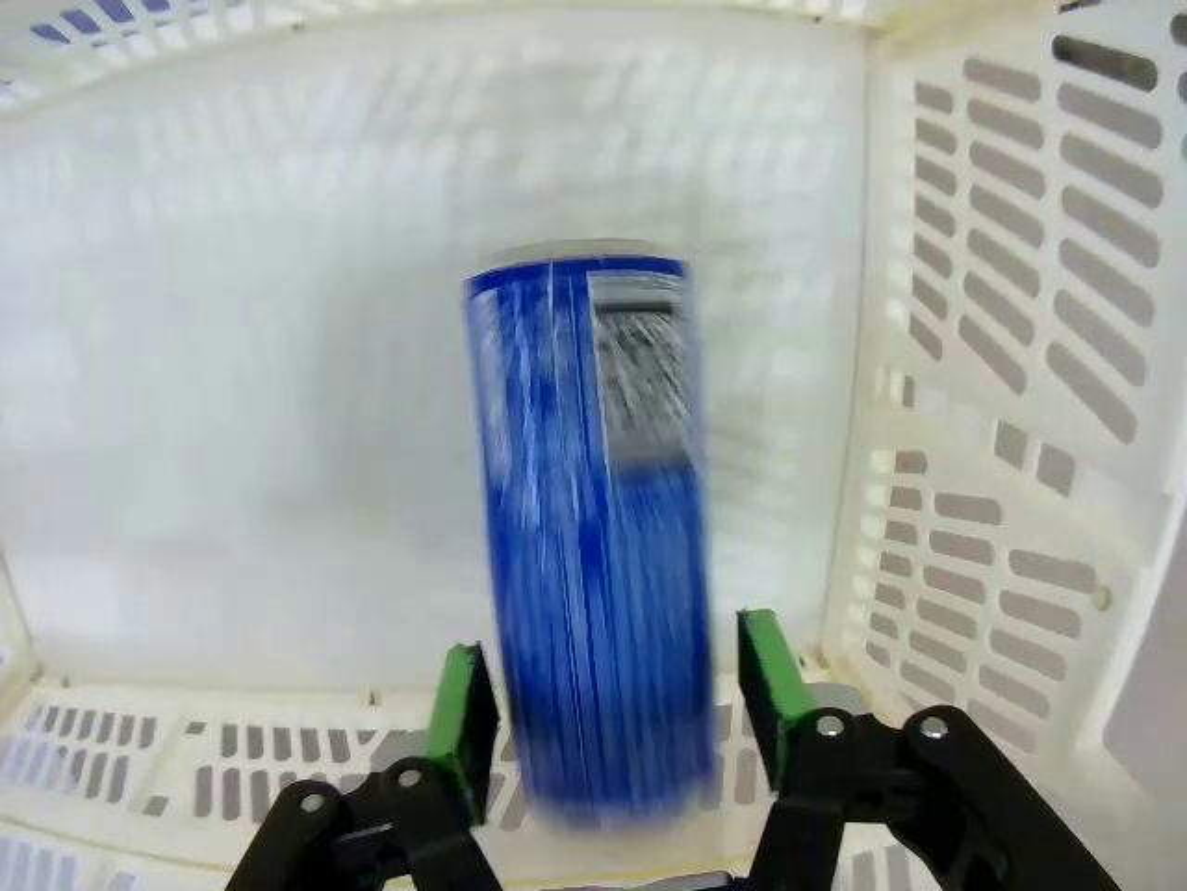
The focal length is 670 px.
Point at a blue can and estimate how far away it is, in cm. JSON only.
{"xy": [583, 342], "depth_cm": 12.3}
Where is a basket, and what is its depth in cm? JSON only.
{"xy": [920, 199], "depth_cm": 17.6}
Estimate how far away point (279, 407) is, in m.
0.201
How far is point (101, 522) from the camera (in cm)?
20.6
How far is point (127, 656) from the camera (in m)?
0.226
